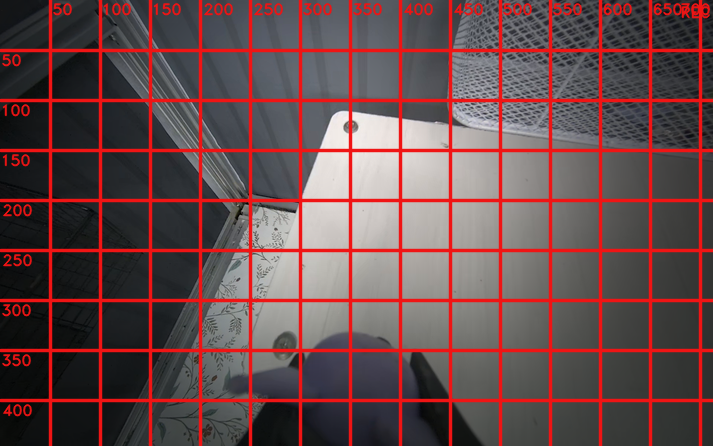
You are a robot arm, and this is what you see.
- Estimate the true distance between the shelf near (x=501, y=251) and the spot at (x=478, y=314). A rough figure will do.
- Approximately 4 centimeters
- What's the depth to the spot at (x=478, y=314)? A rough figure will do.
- Approximately 14 centimeters
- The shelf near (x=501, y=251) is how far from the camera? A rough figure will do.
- Approximately 16 centimeters
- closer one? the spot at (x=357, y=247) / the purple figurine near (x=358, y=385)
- The purple figurine near (x=358, y=385)
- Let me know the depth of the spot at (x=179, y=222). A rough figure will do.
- Approximately 49 centimeters
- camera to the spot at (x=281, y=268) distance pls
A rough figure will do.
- Approximately 16 centimeters
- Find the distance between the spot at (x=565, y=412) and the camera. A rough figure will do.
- Approximately 12 centimeters
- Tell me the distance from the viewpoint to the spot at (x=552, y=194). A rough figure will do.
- Approximately 18 centimeters
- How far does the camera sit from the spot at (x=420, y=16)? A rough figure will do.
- Approximately 26 centimeters
